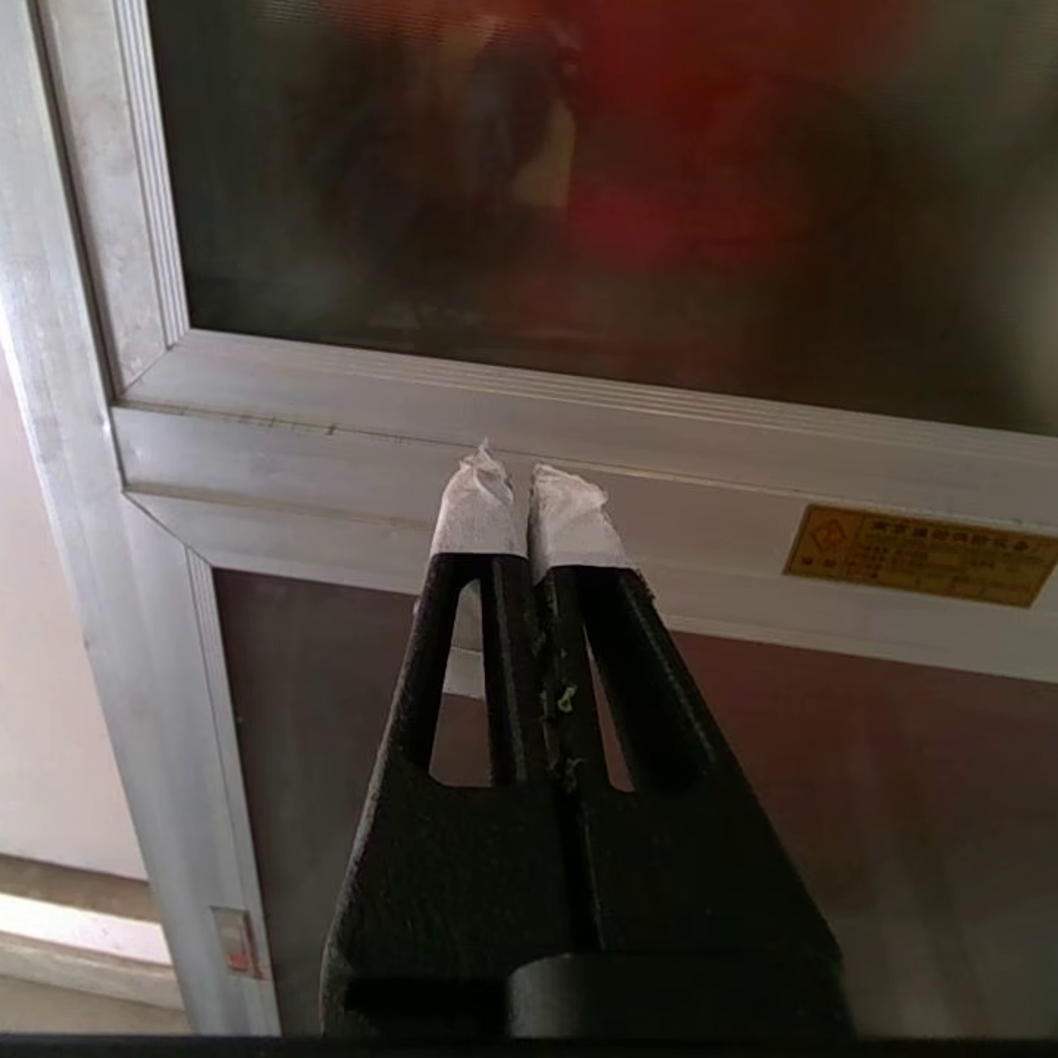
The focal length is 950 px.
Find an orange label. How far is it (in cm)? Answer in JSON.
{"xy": [922, 554], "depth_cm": 34.8}
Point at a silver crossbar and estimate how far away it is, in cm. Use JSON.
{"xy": [747, 472], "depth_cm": 34.3}
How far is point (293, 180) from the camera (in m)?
0.309
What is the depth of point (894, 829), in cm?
44.5
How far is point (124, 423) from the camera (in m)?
0.370
